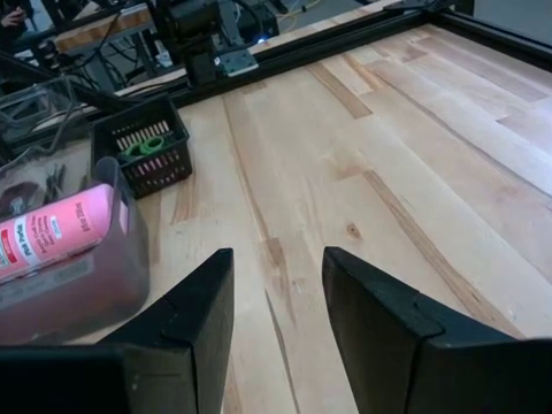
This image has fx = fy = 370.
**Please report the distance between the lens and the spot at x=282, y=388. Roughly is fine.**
about 24 cm

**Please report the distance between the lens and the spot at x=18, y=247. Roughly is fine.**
about 28 cm

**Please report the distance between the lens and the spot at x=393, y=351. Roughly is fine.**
about 7 cm

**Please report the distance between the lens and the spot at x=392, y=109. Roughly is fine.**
about 44 cm

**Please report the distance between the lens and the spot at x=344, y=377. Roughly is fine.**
about 23 cm

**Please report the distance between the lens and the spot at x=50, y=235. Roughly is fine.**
about 28 cm

